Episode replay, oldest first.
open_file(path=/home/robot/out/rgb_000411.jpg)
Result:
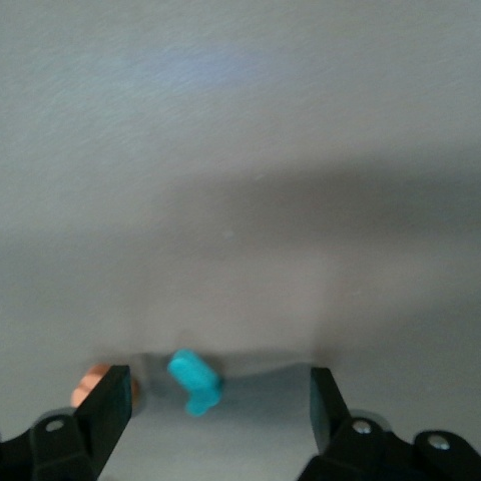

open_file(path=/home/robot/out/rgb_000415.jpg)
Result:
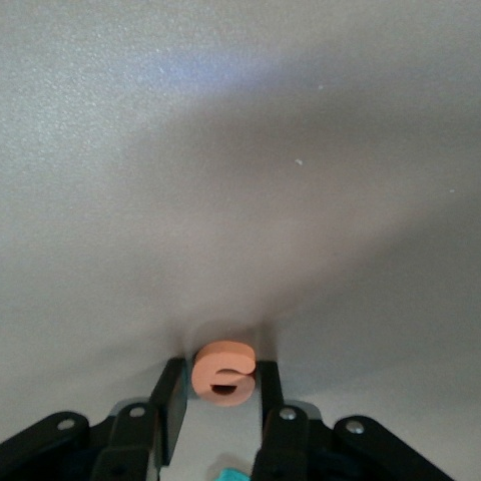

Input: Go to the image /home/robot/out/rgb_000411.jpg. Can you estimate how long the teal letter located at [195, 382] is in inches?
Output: Roughly 1.0 inches at its longest.
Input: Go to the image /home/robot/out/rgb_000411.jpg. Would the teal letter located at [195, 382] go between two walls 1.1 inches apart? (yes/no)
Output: yes
